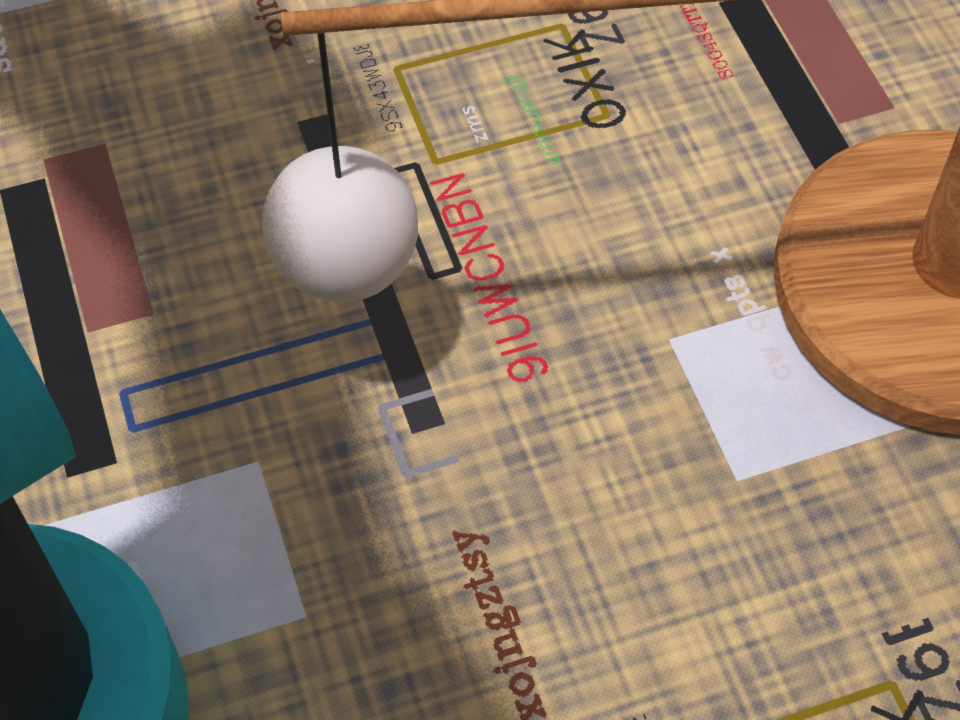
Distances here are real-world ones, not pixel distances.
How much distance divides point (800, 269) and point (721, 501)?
0.237ft

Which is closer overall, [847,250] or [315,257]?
[315,257]

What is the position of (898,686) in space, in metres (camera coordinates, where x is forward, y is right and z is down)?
(0.405, 0.105, 0.082)

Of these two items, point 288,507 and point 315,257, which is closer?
point 315,257

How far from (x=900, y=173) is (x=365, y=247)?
0.173m

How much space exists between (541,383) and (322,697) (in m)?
0.108

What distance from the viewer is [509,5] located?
349 millimetres

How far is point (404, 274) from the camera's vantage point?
47.2cm

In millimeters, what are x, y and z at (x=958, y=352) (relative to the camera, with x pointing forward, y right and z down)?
(441, 131, -2)

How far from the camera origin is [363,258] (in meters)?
0.396

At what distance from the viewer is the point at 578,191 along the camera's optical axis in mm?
488

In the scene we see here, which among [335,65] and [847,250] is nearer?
[847,250]

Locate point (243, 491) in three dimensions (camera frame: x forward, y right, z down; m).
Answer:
(0.435, -0.064, 0.035)

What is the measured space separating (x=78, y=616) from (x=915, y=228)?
0.256 metres

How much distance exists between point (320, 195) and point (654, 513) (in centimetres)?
12.4

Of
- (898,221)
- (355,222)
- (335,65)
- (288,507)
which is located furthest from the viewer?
(335,65)

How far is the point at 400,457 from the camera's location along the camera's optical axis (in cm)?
44.0

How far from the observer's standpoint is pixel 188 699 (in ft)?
1.311

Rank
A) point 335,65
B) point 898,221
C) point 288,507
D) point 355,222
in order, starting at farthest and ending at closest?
point 335,65 → point 898,221 → point 288,507 → point 355,222

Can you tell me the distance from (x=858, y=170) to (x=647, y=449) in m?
0.109

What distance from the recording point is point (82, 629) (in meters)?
0.369

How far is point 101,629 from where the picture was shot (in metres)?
0.376

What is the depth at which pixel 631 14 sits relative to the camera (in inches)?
20.73
